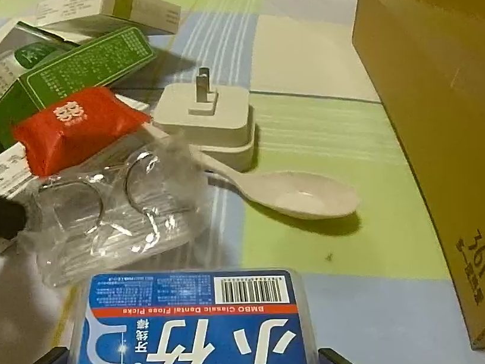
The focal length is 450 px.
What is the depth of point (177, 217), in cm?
18.6
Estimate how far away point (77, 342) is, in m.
0.131
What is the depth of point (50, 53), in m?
0.311
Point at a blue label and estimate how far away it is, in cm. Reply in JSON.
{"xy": [159, 329], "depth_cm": 13.4}
